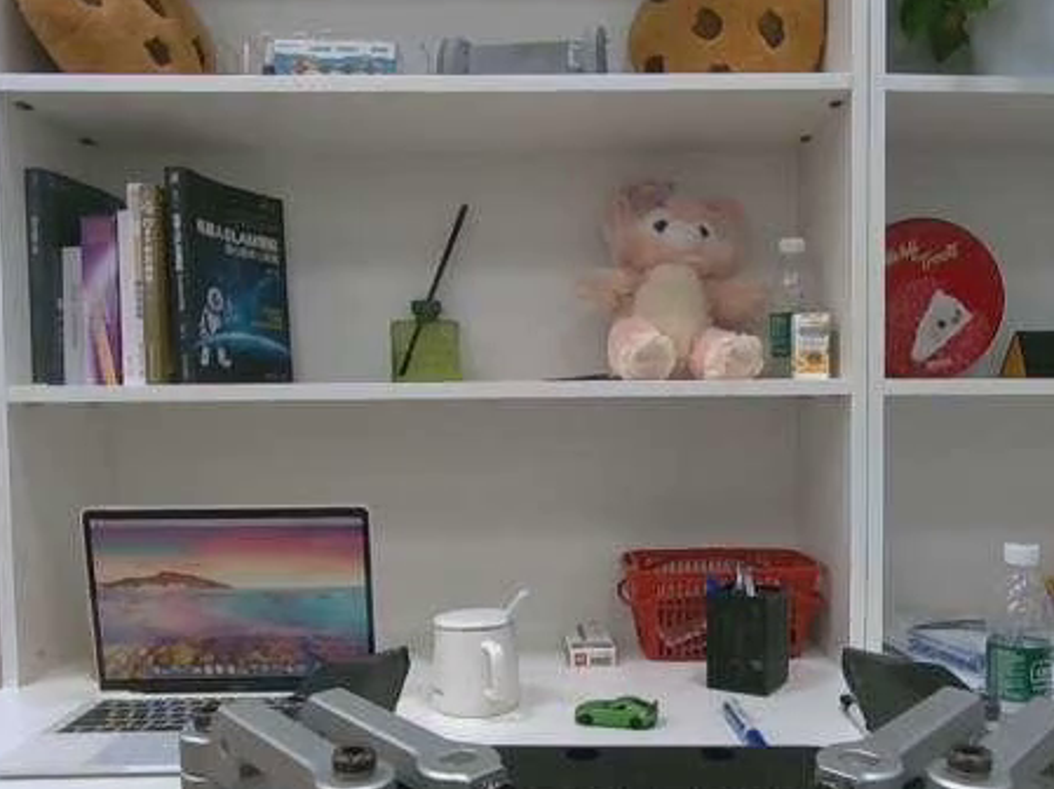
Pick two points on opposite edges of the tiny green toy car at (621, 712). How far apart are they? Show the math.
Real size ≈ 8.2 cm
Opposite edges: (576, 712), (658, 712)
Size in the image = 658 − 576 = 82 px
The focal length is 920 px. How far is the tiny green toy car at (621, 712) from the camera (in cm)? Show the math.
Depth = focal length × real size / size in the image = 920 × 8.2 / 82 = 92.0 cm
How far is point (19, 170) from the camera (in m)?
1.061
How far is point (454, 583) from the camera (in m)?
1.291
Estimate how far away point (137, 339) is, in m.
1.078
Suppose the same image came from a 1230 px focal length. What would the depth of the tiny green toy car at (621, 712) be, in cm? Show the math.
Depth = focal length × real size / size in the image = 1230 × 8.2 / 82 = 123.0 cm
